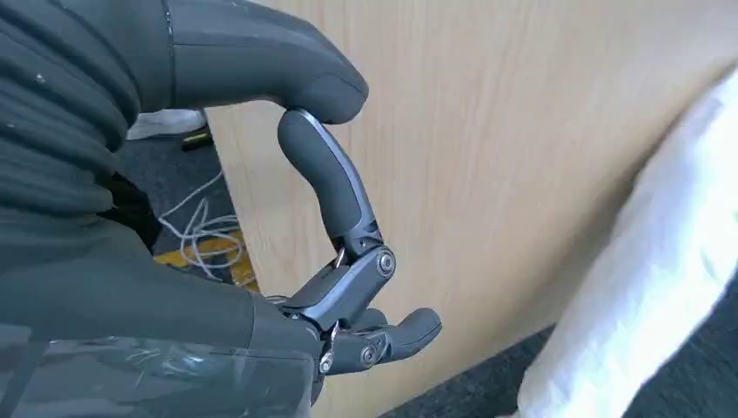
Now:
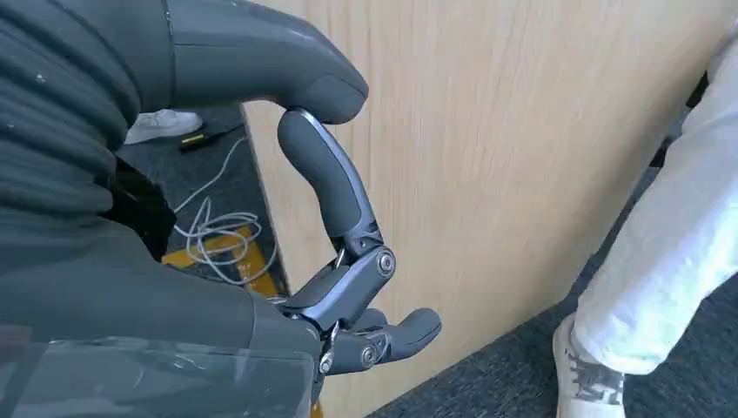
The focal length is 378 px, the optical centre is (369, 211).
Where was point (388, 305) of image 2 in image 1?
hidden
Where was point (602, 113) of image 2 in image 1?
[599, 142]
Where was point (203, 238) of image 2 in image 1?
[197, 239]
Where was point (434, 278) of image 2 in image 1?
[419, 302]
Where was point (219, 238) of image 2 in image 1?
[214, 240]
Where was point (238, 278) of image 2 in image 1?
[231, 282]
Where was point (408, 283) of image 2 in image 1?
[391, 306]
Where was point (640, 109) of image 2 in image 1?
[640, 138]
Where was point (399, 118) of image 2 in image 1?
[379, 148]
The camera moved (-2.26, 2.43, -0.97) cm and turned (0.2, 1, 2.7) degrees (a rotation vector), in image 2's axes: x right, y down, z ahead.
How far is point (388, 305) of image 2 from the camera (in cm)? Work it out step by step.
Match in image 1: hidden, so can't triangulate
Depth by eye ≈ 43.5 cm
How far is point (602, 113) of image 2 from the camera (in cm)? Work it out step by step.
Match in image 1: (599, 142)
Lens distortion: small
With the camera's turn undone = (599, 142) rotated by (-0.2, -1, -2.7) degrees = (586, 134)
Disparity in y = 134 - 113 = 21 px
Pixels from centre = 134 - 211 = -77 px
Depth = (focal length · move down - pixels from centre · move ahead) / disparity = (378 · 2.43 - (-77) · (-0.97)) / 21 = (918.54 - 74.69) / 21 = 843.85 / 21 = 40.2 cm
